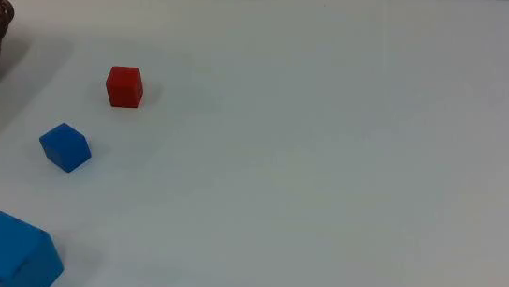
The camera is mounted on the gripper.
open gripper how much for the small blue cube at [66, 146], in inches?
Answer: It measures about 1.6 in.
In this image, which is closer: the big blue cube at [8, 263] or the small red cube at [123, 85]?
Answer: Should be the big blue cube.
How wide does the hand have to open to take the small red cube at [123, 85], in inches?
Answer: That'd be about 1.4 in.
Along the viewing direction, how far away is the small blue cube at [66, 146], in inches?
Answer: Approximately 20.4 in.
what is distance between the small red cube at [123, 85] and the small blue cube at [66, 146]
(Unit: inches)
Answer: Somewhere around 3.7 in.
